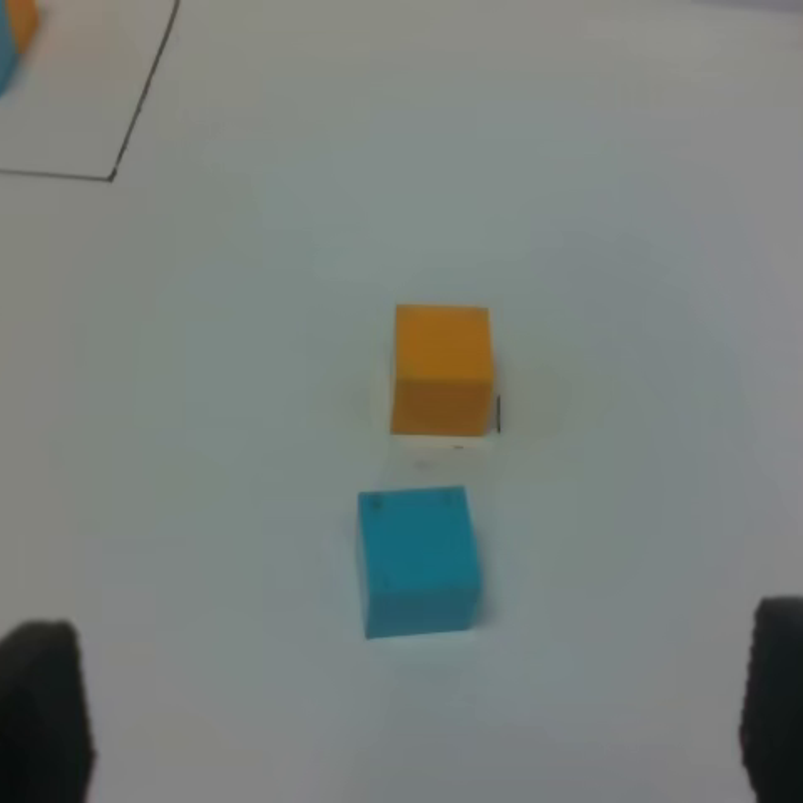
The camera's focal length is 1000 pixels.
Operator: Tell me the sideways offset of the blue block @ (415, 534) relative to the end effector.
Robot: right by 0.014 meters
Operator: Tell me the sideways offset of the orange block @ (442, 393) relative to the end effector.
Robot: right by 0.028 meters
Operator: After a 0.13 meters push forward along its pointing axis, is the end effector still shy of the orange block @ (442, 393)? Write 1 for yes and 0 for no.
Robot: 1
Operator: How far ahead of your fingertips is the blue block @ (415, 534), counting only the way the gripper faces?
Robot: about 0.220 meters
